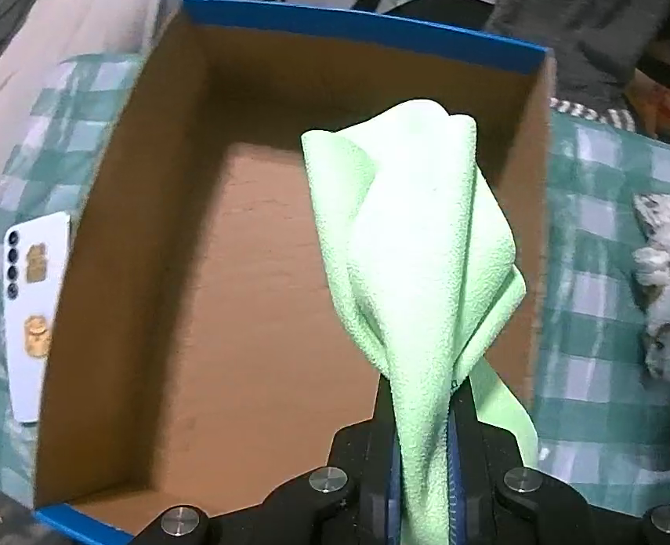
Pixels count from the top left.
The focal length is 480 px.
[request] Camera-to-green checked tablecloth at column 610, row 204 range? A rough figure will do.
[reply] 31 cm
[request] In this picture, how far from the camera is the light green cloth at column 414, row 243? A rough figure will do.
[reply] 11 cm
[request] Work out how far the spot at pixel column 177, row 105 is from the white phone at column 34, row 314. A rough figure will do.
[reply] 20 cm
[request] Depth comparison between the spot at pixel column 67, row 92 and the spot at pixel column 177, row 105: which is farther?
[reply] the spot at pixel column 67, row 92
